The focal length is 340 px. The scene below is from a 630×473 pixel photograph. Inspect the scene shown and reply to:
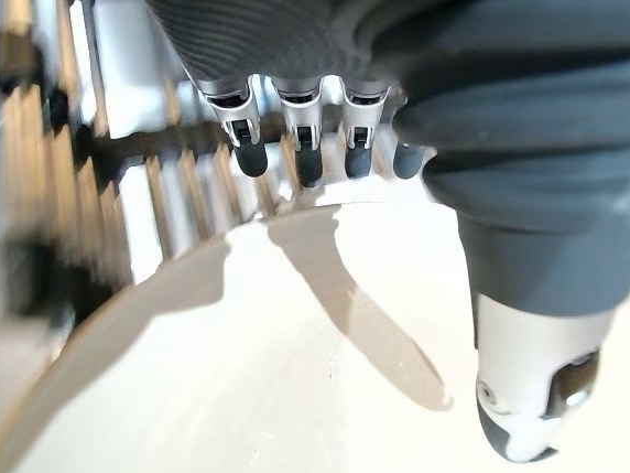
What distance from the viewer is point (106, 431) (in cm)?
11.9

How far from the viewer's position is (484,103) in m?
0.050

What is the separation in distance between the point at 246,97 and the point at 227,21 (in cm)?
6.7

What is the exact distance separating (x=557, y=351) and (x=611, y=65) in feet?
0.163

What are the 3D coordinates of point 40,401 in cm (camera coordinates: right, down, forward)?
(-9.4, 5.7, 11.7)

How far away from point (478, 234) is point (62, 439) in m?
0.143

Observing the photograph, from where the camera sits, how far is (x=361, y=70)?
0.250ft

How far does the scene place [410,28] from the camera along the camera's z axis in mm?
51

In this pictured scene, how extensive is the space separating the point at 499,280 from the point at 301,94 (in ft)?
0.377

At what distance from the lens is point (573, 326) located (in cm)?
6.1

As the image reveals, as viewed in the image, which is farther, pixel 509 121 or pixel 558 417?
pixel 558 417

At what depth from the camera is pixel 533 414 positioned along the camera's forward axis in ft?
0.252

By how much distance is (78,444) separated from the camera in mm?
115

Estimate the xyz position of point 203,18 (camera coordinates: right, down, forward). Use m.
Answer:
(-0.023, -0.044, 0.074)

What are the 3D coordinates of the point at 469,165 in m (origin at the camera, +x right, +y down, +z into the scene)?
(0.025, -0.011, 0.057)

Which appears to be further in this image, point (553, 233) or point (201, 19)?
point (201, 19)

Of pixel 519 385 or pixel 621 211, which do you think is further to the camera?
pixel 519 385

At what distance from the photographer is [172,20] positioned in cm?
7.7

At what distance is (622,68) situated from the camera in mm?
42
